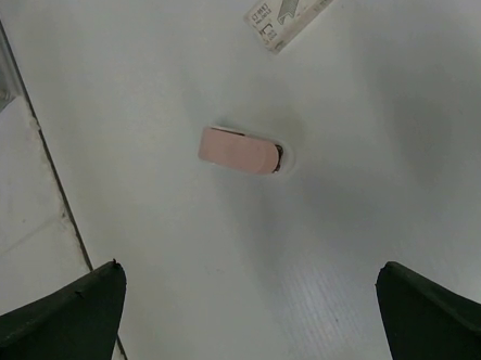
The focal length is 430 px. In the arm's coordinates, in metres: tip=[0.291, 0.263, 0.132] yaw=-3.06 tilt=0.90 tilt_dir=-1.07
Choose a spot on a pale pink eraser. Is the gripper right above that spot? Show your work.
Pale pink eraser: at (235, 150)
Going straight down, the gripper lands at: (353, 229)
Gap right in the image ≈ -0.069 m
Gap up in the image ≈ 0.052 m
Image right, in the arm's axes = (cos(yaw), sin(yaw)) = (cos(-3.06), sin(-3.06)) = (-0.997, -0.082)
Image up, in the arm's axes = (-sin(yaw), cos(yaw)) = (0.082, -0.997)
Move = gap right * image right + gap up * image up = -0.069 * (-0.997, -0.082) + 0.052 * (0.082, -0.997) = (0.073, -0.046) m
Goal = tip + move = (0.291, 0.263) + (0.073, -0.046) = (0.364, 0.217) m
Length of the move = sqrt(0.073^2 + (-0.046)^2) = 0.086 m
Lined up (within 0.02 m)? 0.086 >= 0.02, so no
